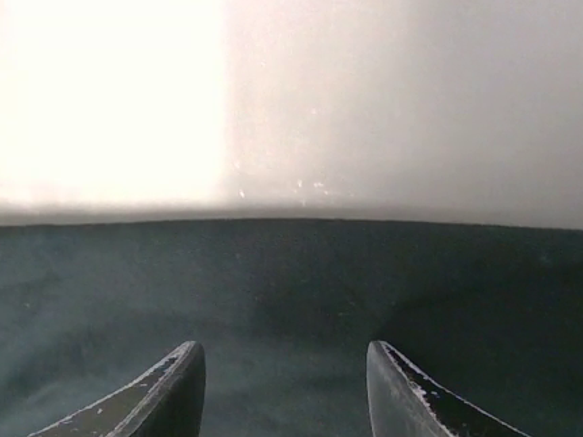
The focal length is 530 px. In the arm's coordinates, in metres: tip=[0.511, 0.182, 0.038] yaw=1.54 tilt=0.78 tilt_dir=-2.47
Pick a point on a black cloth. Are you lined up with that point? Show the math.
Black cloth: at (3, 329)
Going straight down, the gripper lands at: (308, 337)
Offset right in the image ≈ -0.149 m
Offset up in the image ≈ -0.028 m
Image right, in the arm's axes = (cos(yaw), sin(yaw)) = (cos(1.54), sin(1.54)) = (0.031, 1.000)
Image up, in the arm's axes = (-sin(yaw), cos(yaw)) = (-1.000, 0.031)
Move = offset right * image right + offset up * image up = -0.149 * (0.031, 1.000) + (-0.028) * (-1.000, 0.031) = (0.023, -0.150) m
Goal = tip + move = (0.511, 0.182) + (0.023, -0.150) = (0.534, 0.032) m
Distance to move = sqrt(0.023^2 + (-0.150)^2) = 0.152 m
Lined up (within 0.02 m)? 0.152 >= 0.02, so no
